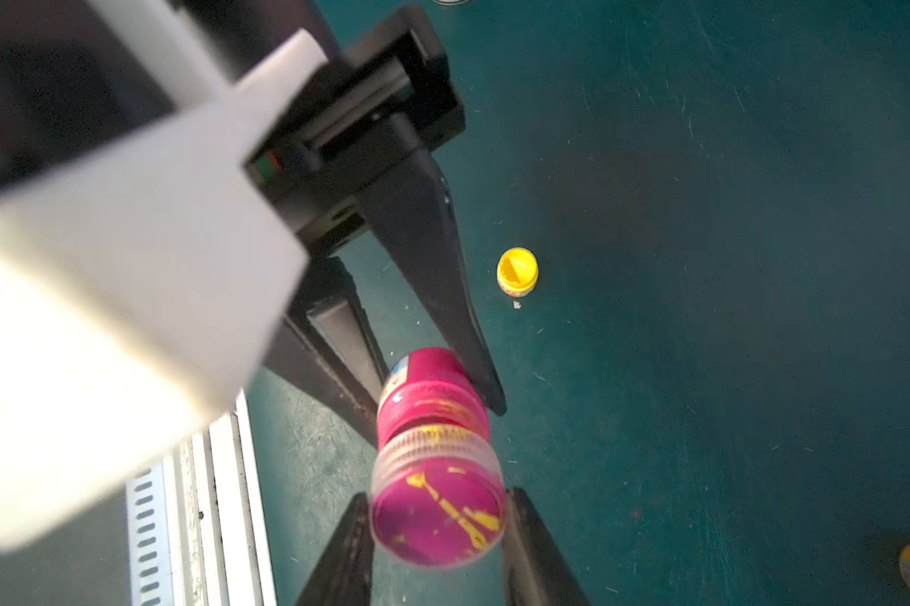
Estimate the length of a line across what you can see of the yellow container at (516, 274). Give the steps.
Physical size ≈ 3.8 cm
Edge pixels: (517, 247), (517, 296)
Size in pixels = 296 - 247 = 49 px
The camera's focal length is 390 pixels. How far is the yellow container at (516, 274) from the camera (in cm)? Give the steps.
Depth = focal length * physical size / size in pixels = 390 * 3.8 / 49 = 30.2 cm
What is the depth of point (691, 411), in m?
0.297
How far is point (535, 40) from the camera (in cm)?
40.9
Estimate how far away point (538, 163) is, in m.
0.373
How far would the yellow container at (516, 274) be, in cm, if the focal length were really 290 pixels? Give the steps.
Depth = focal length * physical size / size in pixels = 290 * 3.8 / 49 = 22.5 cm
